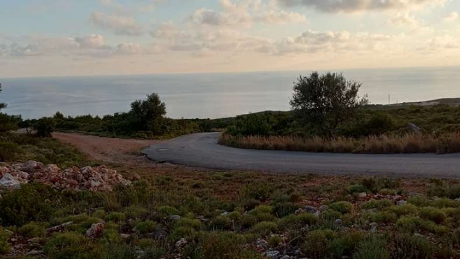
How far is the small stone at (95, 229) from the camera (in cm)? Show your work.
Edge pixels: (85, 231), (103, 231)
Actual size ~ 26.5 cm
Apparent size = 103 - 85 = 18 px
Focal length ~ 430 px
Distance from the camera = focal length * actual size / apparent size = 430 * 26.5 / 18 = 633.1 cm
